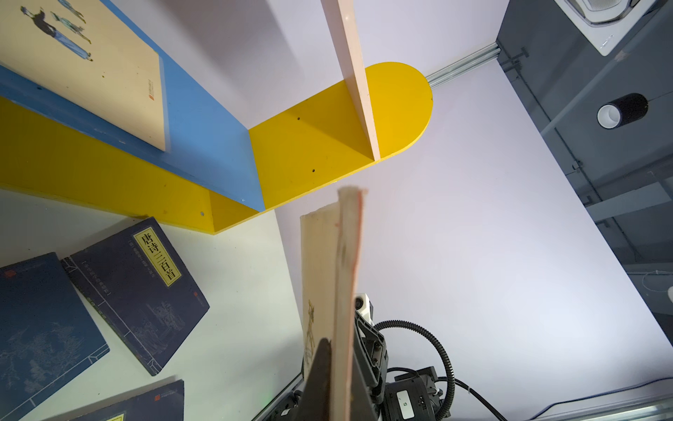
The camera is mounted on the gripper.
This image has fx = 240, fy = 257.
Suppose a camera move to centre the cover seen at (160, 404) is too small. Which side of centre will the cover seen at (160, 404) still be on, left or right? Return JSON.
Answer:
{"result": "left"}
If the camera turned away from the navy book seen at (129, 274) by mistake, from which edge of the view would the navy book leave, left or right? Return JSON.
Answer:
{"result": "left"}
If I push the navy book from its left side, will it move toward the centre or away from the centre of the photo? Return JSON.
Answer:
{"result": "toward the centre"}
